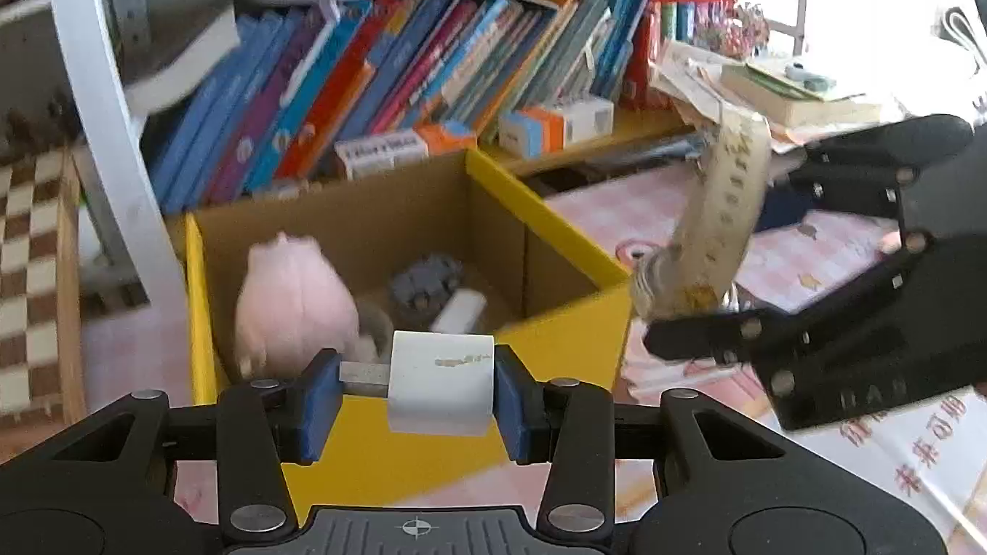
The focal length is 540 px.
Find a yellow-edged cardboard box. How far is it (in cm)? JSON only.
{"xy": [563, 321], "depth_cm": 26.7}
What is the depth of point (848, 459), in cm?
26.5
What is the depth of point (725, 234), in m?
0.154
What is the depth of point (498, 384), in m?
0.126
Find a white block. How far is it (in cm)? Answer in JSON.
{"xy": [441, 384], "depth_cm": 13.3}
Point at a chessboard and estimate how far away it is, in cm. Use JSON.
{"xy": [14, 286], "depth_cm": 35.6}
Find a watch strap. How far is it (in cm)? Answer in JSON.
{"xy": [726, 199], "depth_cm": 15.3}
